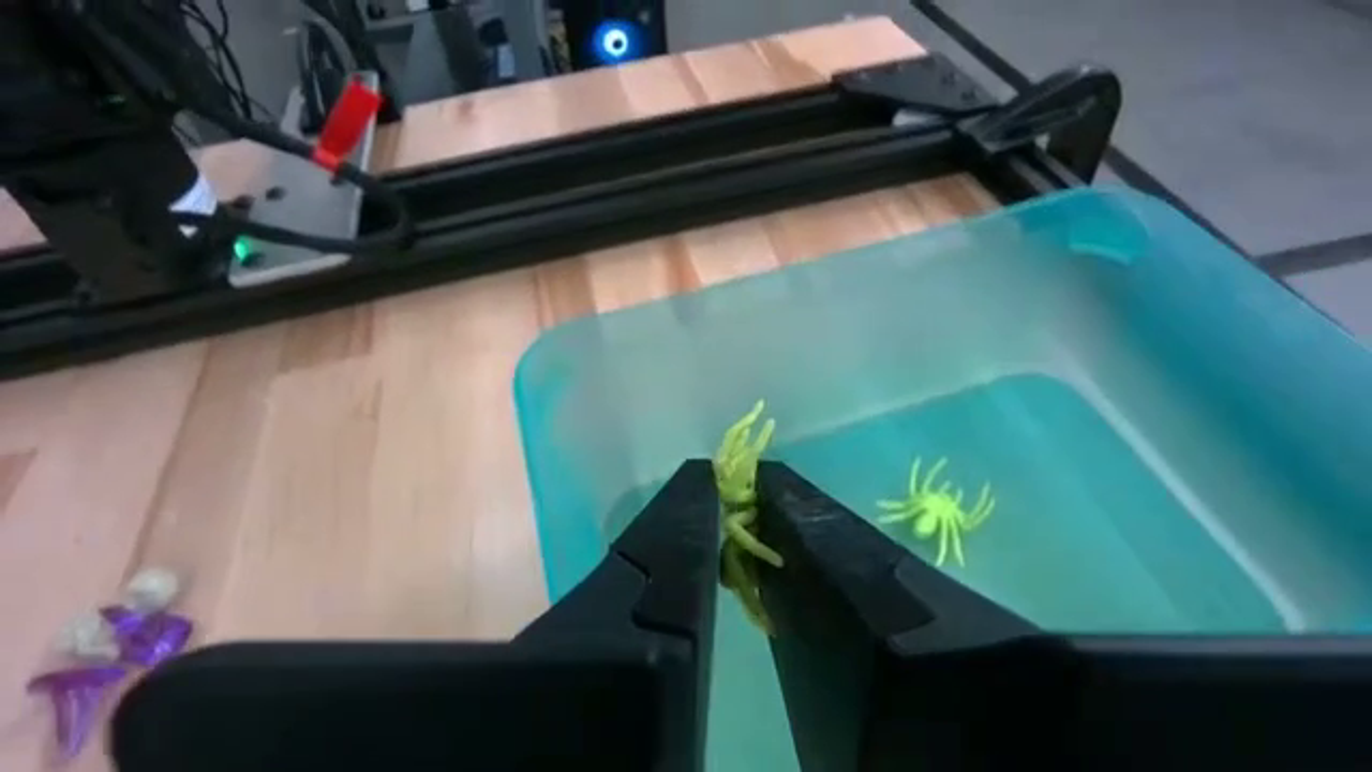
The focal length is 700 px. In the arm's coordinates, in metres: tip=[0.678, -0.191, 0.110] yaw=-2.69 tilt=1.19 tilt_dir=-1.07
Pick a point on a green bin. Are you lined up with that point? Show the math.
Green bin: pixel (1115, 367)
Where the gripper would land if lowered straight down: (762, 727)
Gap right in the image ≈ 0.122 m
Gap up in the image ≈ 0.101 m
Image right, in the arm's axes = (cos(yaw), sin(yaw)) = (cos(-2.69), sin(-2.69)) = (-0.900, -0.436)
Image up, in the arm's axes = (-sin(yaw), cos(yaw)) = (0.436, -0.900)
Move = gap right × image right + gap up × image up = 0.122 × (-0.900, -0.436) + 0.101 × (0.436, -0.900) = (-0.066, -0.144) m
Target = tip + move = (0.678, -0.191) + (-0.066, -0.144) = (0.612, -0.335) m
Distance to move = √((-0.066)² + (-0.144)²) = 0.158 m
Lined up (within 0.02 m)? 0.158 ≥ 0.02, so no
